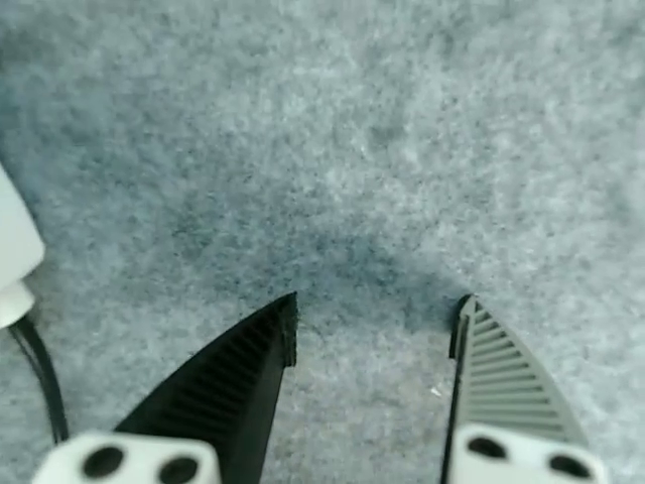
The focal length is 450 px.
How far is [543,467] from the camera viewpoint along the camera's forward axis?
0.072m

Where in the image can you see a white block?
(15, 256)

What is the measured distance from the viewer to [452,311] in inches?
5.77

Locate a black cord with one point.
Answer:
[41,377]

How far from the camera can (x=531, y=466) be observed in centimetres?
7.2

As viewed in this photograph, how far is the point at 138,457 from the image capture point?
72 millimetres
